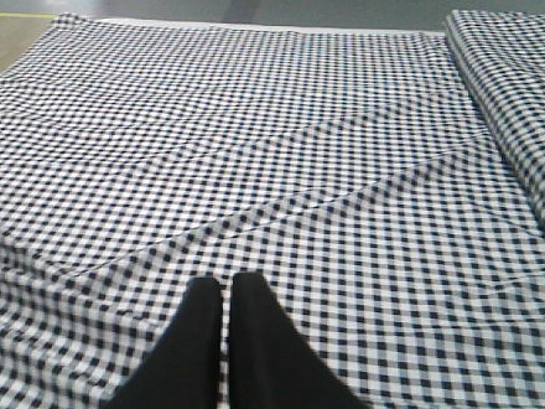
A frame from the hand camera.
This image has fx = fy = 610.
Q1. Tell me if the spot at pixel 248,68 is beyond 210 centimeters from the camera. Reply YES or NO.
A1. NO

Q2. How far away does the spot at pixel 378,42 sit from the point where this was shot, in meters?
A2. 1.52 meters

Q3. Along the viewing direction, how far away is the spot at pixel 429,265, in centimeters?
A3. 81 centimeters

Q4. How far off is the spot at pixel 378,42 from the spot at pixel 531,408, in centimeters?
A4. 107 centimeters

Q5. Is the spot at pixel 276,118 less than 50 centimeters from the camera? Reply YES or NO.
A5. NO

